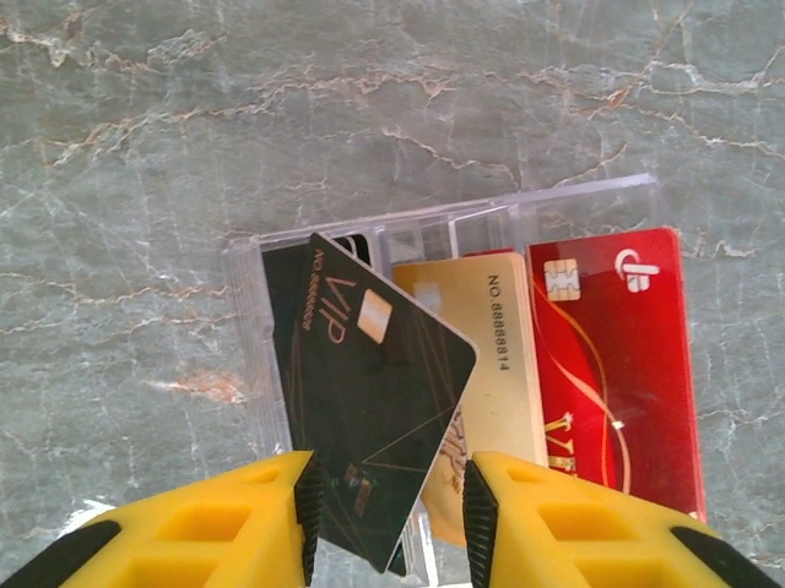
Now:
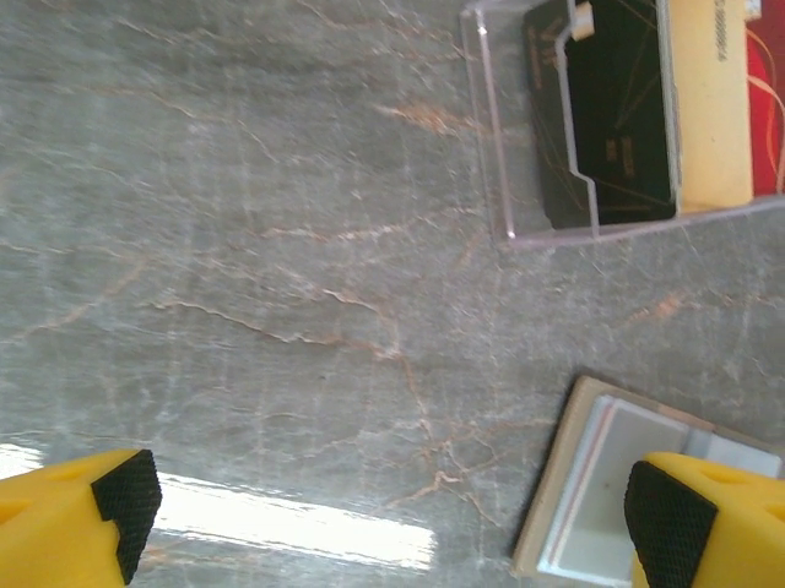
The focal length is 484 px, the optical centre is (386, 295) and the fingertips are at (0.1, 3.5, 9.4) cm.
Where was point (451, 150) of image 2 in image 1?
[250, 420]
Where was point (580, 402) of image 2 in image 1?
out of view
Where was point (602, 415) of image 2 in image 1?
out of view
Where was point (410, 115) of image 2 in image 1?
[193, 387]
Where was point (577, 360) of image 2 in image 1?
out of view
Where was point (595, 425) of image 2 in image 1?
out of view
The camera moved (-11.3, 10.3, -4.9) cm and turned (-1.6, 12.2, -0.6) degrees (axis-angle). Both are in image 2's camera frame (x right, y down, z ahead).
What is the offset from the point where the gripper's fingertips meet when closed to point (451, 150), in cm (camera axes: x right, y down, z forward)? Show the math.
Same point in image 1: (250, 420)
Lens distortion: small
Without the rotation = (250, 420) rotated by (1.6, -12.2, 0.6) degrees = (130, 414)
Shift in x = 130 - 451 = -321 px
Pixels from centre = 130 - 386 = -256 px
Depth = (focal length * move right - pixels from centre * move ahead) / shift = (484 * (-11.3) - (-256) * (-4.9)) / (-321) = (-5469.2 - 1254.4) / (-321) = -6723.6 / (-321) = 20.9 cm
Right of the camera = (x - centre x) * depth / focal length = (451 - 386) * 20.9 / 484 = 2.8 cm
Down from the camera = (y - centre y) * depth / focal length = (150 - 295) * 20.9 / 484 = -6.3 cm
From the fingertips = (right, down, depth) - fingertips = (2.8, -6.3, 20.9) - (0.1, 3.5, 9.4) = (2.7, -9.8, 11.5) cm
If I closed now, would that point be between the fingertips? no
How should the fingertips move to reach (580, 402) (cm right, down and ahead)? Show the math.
Same point in image 1: out of view, so can't triangulate
Estimated depth ≈ 23.8 cm
Right of the camera = (x - centre x) * depth / focal length = (580 - 386) * 23.8 / 484 = 9.5 cm
Down from the camera = (y - centre y) * depth / focal length = (402 - 295) * 23.8 / 484 = 5.3 cm
From the fingertips = (right, down, depth) - fingertips = (9.5, 5.3, 23.8) - (0.1, 3.5, 9.4) = (9.4, 1.8, 14.4) cm
If I closed now, would that point be between the fingertips? no
